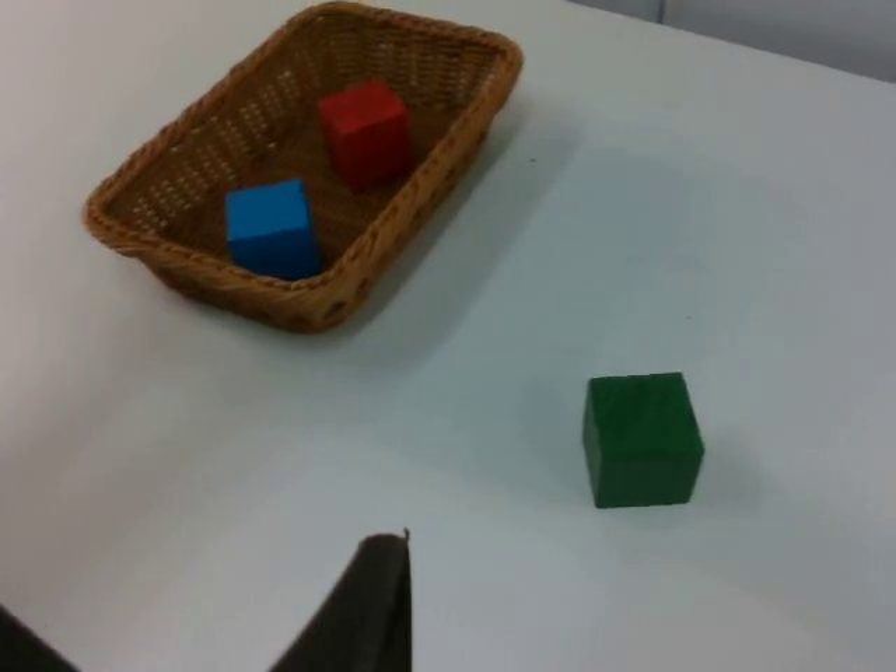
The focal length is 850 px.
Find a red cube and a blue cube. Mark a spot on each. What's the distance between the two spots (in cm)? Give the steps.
Red cube: pixel (366, 119), depth ≈ 57.6 cm
Blue cube: pixel (272, 241), depth ≈ 51.1 cm
Gap across the image ≈ 10.4 cm
Depth gap = 57.6 - 51.1 = 6.5 cm
Distance = √(gap across the image² + depth gap²) = √(10.4² + 6.5²) = 12.3 cm
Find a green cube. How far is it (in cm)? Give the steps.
Location: (641, 433)
Opposite edges: (639, 375), (648, 505)
Apparent size = √((648 - 639)² + (505 - 375)²) = 130 px
Actual size ≈ 6.6 cm
Distance from the camera = focal length × actual size / apparent size = 850 × 6.6 / 130 = 43.2 cm
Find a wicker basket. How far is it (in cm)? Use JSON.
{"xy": [249, 132], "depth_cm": 63.0}
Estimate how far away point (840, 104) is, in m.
0.654
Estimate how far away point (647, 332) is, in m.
0.518
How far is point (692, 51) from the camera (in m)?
0.717
